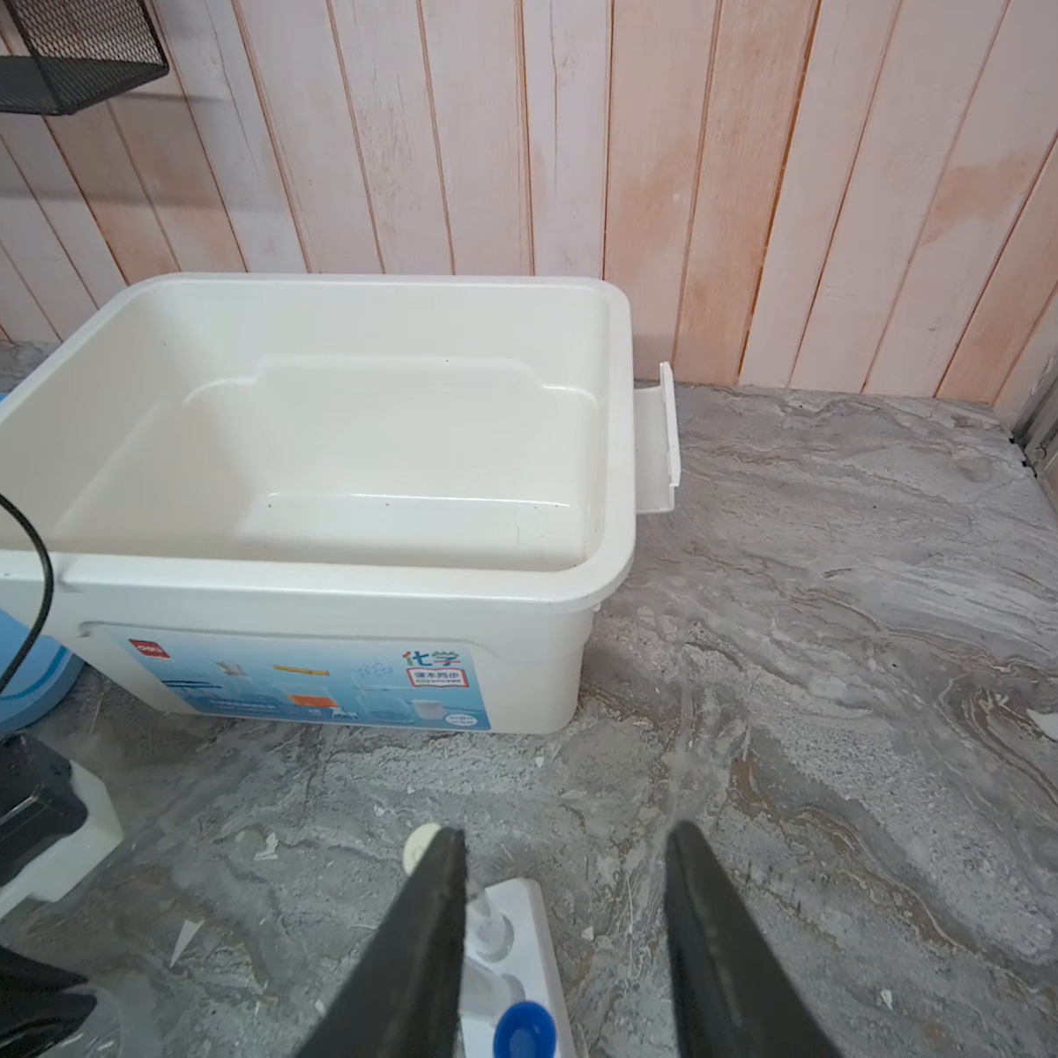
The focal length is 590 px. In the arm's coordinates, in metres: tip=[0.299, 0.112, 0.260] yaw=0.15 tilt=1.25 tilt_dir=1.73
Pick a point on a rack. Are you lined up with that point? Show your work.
Rack: at (519, 924)
Going straight down, the gripper lands at: (581, 1041)
Offset right in the picture ≈ -0.025 m
Offset up in the picture ≈ 0.033 m
Picture right, in the arm's axes = (cos(yaw), sin(yaw)) = (cos(0.15), sin(0.15)) = (0.989, 0.149)
Picture up, in the arm's axes = (-sin(yaw), cos(yaw)) = (-0.149, 0.989)
Move = offset right * picture right + offset up * picture up = -0.025 * (0.989, 0.149) + 0.033 * (-0.149, 0.989) = (-0.030, 0.029) m
Target = tip + move = (0.299, 0.112) + (-0.030, 0.029) = (0.269, 0.141) m
Distance to move = sqrt((-0.030)^2 + 0.029^2) = 0.042 m
Lined up (within 0.02 m)? 0.042 >= 0.02, so no
